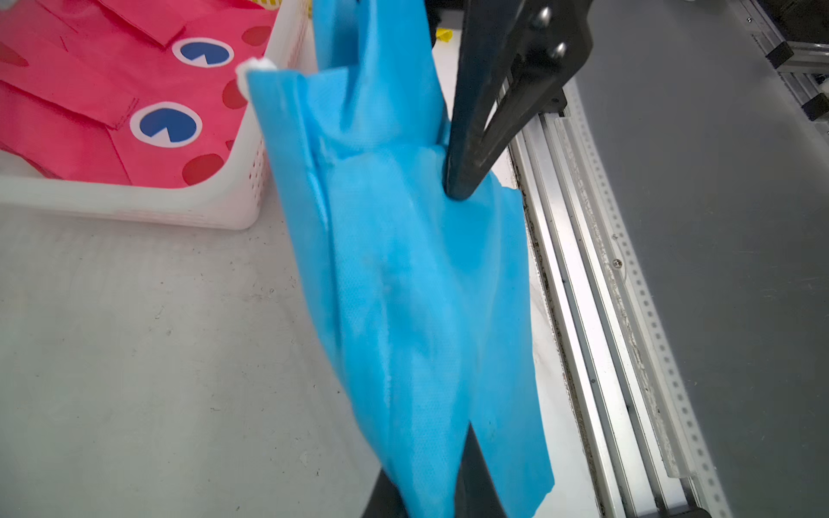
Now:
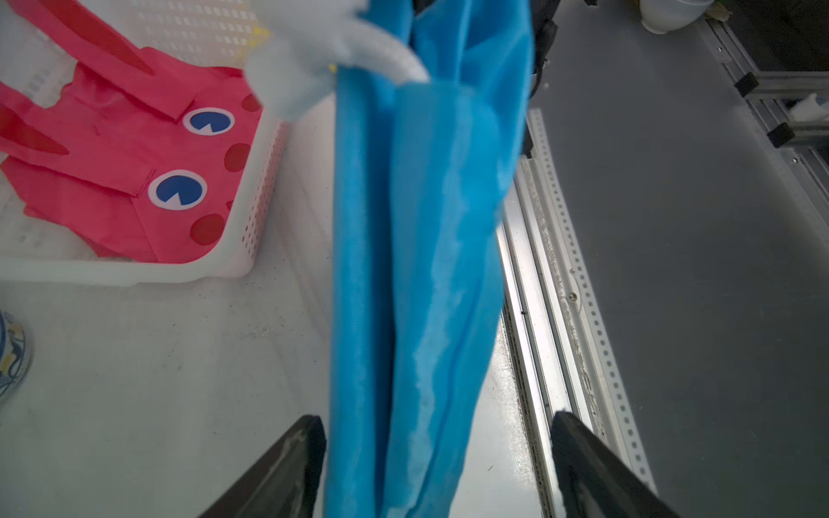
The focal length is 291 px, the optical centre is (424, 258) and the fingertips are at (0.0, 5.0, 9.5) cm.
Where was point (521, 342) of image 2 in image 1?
[563, 311]
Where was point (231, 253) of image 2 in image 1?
[233, 189]
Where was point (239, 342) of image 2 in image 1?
[242, 304]
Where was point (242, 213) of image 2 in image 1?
[246, 149]
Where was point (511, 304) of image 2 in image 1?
[551, 273]
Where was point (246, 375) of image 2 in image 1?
[251, 342]
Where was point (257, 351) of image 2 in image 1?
[263, 315]
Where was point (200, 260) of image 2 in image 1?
[194, 188]
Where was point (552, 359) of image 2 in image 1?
[598, 330]
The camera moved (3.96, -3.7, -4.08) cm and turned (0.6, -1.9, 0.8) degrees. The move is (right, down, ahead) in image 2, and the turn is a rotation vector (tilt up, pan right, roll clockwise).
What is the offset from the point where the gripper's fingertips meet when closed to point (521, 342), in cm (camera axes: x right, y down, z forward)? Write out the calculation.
Match in image 1: (563, 311)
Lens distortion: small
With the camera's turn undone = (563, 311) rotated by (-0.6, 1.9, -0.8) degrees = (576, 313)
Shift in x = 576 - 521 = 55 px
Pixels from centre = 576 - 424 = 152 px
Depth = (focal length · move right - pixels from centre · move ahead) / shift = (291 · 3.96 - 152 · (-4.08)) / 55 = (1152.36 - (-620.16)) / 55 = 1772.52 / 55 = 32.2 cm
Right of the camera ≈ 10.7 cm
Down from the camera ≈ 8.7 cm
Offset = (right, down, depth) - fingertips = (10.7, 8.7, 32.2) - (0.0, 5.0, 9.5) = (10.7, 3.7, 22.7) cm
If I closed now, would that point be between the fingertips? no
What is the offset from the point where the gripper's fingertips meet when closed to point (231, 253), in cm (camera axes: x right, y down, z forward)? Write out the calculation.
Match in image 1: (233, 189)
Lens distortion: small
With the camera's turn undone = (233, 189) rotated by (-0.6, 1.9, -0.8) degrees = (246, 196)
Shift in y = 196 - 253 = -57 px
Pixels from centre = 196 - 258 = -62 px
Depth = (focal length · move down - pixels from centre · move ahead) / shift = (291 · (-3.7) - (-62) · (-4.08)) / (-57) = (-1076.7 - 252.96) / (-57) = -1329.66 / (-57) = 23.3 cm
Right of the camera = (x - centre x) · depth / focal length = (231 - 424) · 23.3 / 291 = -15.5 cm
Down from the camera = (y - centre y) · depth / focal length = (253 - 258) · 23.3 / 291 = -0.4 cm
Offset = (right, down, depth) - fingertips = (-15.5, -0.4, 23.3) - (0.0, 5.0, 9.5) = (-15.5, -5.4, 13.8) cm
If I closed now, would that point be between the fingertips? no
